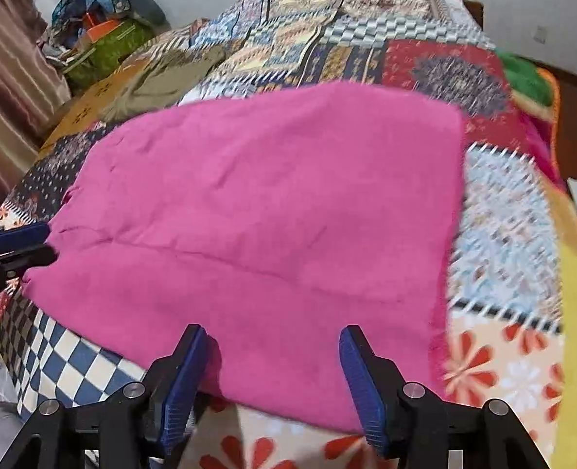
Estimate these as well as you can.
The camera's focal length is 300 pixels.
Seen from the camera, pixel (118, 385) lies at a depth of 0.107m.
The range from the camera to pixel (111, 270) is 0.128m.
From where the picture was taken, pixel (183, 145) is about 0.196m away.
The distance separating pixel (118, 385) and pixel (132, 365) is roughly 0.012m.
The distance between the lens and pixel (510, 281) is 0.140m.
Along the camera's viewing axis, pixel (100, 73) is 1.273m out.
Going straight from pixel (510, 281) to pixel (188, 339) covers 0.172m.
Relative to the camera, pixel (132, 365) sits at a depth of 0.114m.
